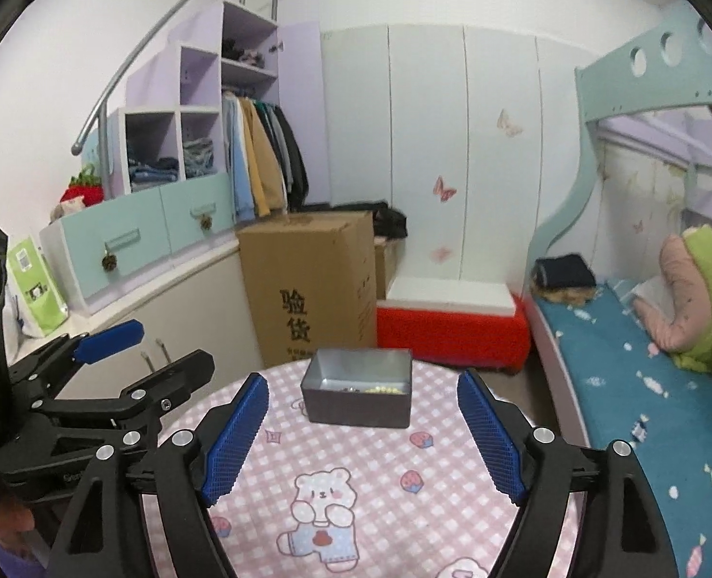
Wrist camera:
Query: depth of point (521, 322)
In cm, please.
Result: About 126.1cm
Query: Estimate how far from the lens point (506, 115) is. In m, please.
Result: About 1.197m
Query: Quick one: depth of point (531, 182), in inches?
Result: About 51.2in
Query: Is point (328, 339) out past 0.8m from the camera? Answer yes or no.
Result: Yes
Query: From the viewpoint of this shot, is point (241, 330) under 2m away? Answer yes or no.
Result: Yes
